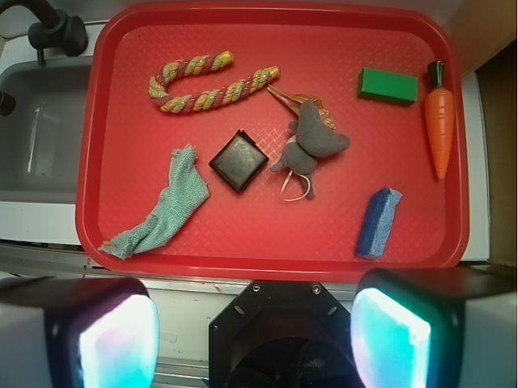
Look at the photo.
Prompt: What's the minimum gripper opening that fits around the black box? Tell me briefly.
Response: Maybe 4.7 centimeters.

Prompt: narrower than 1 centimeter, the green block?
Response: no

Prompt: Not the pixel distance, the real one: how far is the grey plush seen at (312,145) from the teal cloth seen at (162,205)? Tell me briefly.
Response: About 15.8 centimeters.

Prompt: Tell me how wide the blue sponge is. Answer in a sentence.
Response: I'd put it at 2.7 centimeters.

